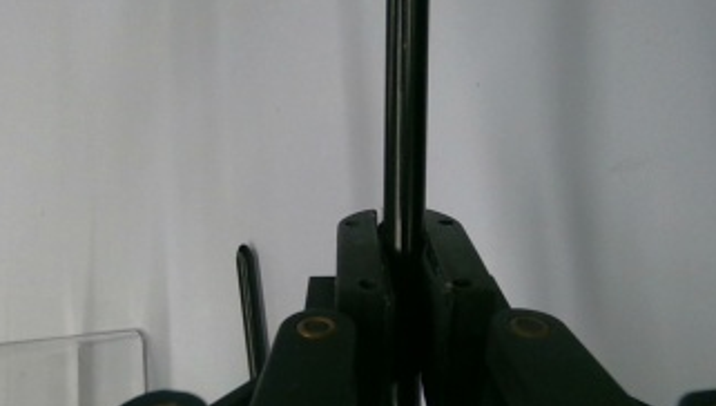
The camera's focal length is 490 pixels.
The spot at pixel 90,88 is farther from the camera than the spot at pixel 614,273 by 142 mm.
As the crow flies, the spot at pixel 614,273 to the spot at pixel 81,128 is 285 mm.
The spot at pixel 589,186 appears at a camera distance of 149 mm.
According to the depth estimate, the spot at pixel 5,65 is 337 mm from the camera.
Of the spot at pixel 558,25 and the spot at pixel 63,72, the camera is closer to the spot at pixel 558,25.
